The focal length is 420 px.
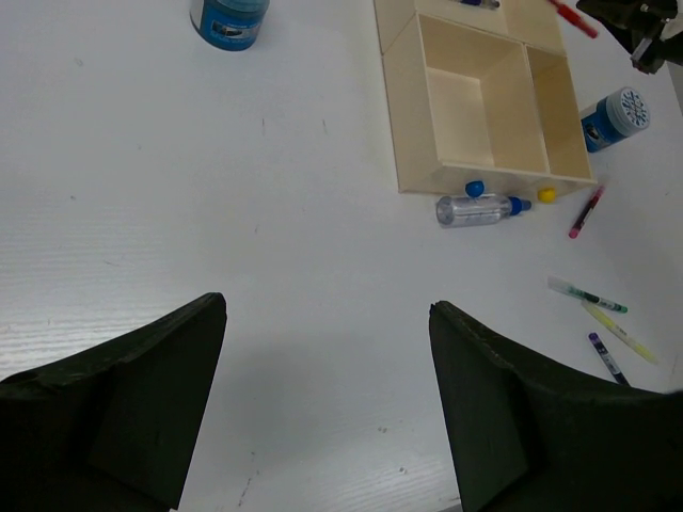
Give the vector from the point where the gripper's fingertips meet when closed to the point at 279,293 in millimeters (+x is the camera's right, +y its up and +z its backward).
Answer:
(-48, -13, -216)

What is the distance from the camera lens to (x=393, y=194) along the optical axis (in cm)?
44.0

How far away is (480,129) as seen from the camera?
1.692 ft

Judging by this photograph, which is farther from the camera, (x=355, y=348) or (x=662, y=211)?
(x=662, y=211)

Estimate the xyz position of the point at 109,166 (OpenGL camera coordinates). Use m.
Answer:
(-0.183, 0.074, -0.329)

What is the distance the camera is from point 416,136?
0.413 m

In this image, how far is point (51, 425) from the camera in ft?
0.206

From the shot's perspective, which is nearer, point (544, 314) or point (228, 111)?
point (228, 111)

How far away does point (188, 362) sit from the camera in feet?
0.381

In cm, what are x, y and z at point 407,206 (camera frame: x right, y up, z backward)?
(7.0, 5.7, -44.5)

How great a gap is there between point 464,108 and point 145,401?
0.511m

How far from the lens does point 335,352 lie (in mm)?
376

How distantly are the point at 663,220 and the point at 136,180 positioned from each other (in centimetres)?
74.9

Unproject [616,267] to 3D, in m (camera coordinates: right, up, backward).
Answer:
(0.383, -0.010, -0.579)

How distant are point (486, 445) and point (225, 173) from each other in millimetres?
330

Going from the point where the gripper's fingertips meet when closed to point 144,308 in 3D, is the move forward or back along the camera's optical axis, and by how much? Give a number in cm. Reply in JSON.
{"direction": "forward", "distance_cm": 16.8}

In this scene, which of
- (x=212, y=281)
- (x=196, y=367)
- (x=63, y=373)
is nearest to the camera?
(x=63, y=373)

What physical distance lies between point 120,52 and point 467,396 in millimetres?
392

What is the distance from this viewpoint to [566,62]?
19.80 inches

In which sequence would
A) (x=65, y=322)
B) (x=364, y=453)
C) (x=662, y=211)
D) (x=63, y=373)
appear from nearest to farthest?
1. (x=63, y=373)
2. (x=65, y=322)
3. (x=364, y=453)
4. (x=662, y=211)

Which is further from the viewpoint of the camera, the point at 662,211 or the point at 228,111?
the point at 662,211

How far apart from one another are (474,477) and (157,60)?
399mm

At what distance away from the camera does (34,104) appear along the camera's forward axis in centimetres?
31.6

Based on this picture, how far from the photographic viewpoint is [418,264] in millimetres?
435

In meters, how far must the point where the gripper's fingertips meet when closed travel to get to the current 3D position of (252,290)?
0.218

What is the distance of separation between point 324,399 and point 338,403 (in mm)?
14

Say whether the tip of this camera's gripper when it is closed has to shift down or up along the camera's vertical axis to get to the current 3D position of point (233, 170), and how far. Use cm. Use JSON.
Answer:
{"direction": "up", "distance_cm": 9.6}
